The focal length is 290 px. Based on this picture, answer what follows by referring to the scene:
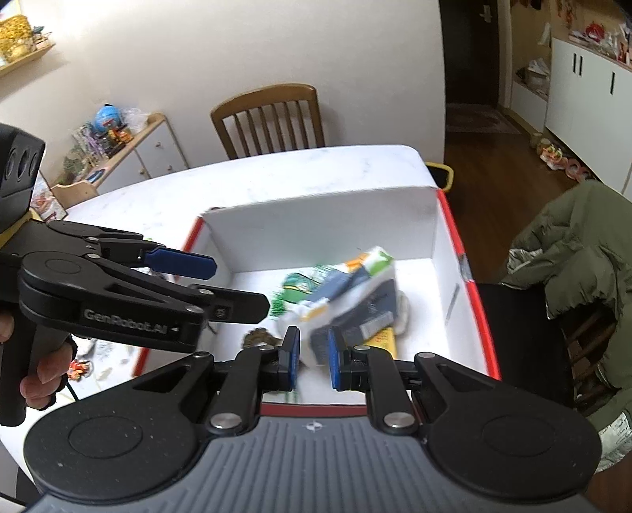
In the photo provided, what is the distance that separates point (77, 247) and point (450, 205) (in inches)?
66.20

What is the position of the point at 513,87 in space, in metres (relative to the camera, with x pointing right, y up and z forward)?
(1.888, 1.665, 1.940)

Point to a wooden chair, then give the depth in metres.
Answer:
(269, 115), 1.126 metres

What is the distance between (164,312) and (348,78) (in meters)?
1.246

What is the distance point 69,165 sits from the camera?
859 mm

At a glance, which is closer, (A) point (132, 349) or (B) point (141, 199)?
(A) point (132, 349)

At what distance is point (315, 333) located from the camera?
0.775 ft

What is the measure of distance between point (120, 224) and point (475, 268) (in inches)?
53.44

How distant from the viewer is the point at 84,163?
0.922m

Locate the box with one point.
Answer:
(316, 213)

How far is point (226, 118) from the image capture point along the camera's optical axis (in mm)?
1119

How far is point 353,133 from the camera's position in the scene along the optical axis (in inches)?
48.97

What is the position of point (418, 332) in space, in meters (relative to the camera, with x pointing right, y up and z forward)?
(0.113, -0.075, 0.298)

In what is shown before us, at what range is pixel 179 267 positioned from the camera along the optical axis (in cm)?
20.6

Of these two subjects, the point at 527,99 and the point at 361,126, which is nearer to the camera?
the point at 361,126

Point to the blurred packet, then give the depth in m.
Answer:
[344,284], 0.238 m

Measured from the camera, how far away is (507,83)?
1959mm

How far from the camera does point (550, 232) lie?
49.8cm

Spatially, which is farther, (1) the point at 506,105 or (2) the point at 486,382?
(1) the point at 506,105

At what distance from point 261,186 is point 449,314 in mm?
419
